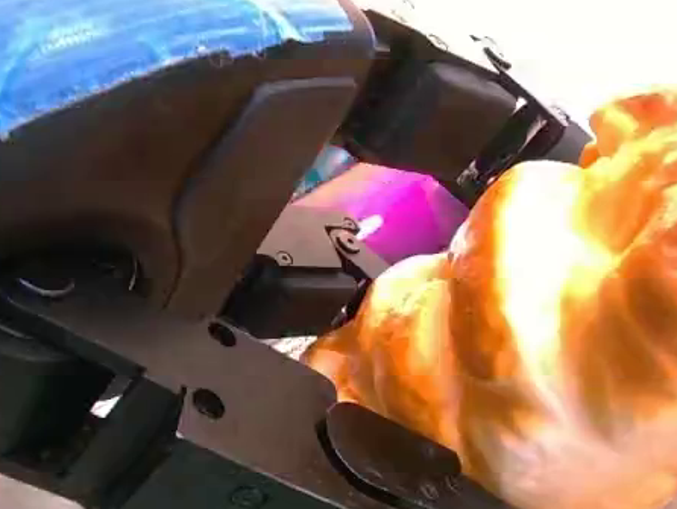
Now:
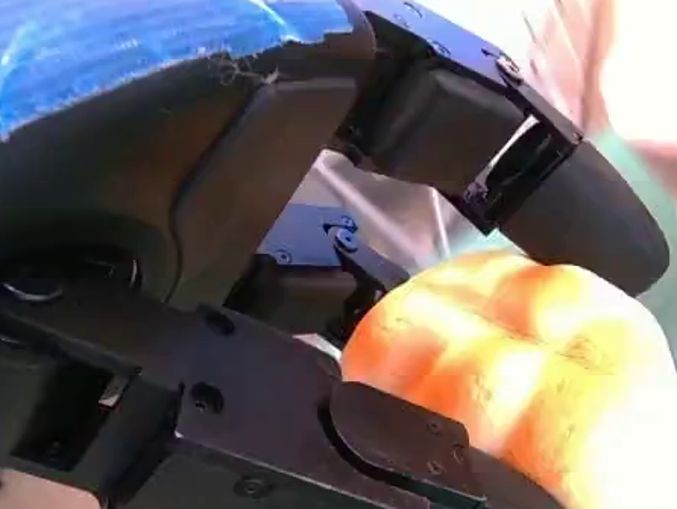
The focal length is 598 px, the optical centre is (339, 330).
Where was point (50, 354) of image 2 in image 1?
on the gripper
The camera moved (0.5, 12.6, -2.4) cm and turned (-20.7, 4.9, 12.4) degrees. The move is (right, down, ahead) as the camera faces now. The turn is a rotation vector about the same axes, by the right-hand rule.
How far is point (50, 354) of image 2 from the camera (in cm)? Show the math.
In image 1: it moves with the camera, so can't triangulate
Estimated depth ≈ 5.9 cm
